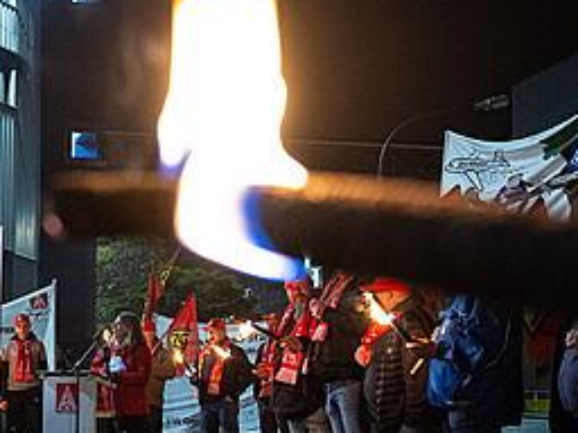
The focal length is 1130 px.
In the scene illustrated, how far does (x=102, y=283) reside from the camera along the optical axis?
133ft

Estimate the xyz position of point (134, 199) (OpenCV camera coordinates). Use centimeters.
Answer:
(-16, -2, 114)

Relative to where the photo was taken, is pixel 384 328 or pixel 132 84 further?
pixel 132 84

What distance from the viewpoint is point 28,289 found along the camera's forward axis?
110 feet

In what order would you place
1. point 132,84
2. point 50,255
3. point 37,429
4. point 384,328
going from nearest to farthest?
point 384,328
point 37,429
point 132,84
point 50,255

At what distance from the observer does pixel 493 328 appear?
284 inches

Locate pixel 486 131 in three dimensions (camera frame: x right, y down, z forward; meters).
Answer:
(6.74, -2.89, 38.92)

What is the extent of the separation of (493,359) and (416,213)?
21.0 feet

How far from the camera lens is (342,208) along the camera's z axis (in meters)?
1.02

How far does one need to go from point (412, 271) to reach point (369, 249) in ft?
0.14

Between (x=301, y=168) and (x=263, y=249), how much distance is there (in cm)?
26

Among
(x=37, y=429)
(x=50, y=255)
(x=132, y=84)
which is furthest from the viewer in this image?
(x=50, y=255)

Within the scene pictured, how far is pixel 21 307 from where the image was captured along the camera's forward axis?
18108 millimetres

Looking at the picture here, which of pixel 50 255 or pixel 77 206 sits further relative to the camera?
pixel 50 255

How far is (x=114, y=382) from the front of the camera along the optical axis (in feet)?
36.9

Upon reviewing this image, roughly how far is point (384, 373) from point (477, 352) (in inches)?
41.3

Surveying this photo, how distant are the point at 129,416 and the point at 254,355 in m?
7.24

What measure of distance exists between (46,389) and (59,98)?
79.9 feet

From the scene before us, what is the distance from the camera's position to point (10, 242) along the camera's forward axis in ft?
106

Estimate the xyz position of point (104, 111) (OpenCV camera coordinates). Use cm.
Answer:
(-384, -218, 2352)

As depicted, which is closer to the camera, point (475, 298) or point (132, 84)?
point (475, 298)

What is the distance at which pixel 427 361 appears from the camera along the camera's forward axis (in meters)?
8.06

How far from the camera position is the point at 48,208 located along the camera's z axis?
44.4 inches
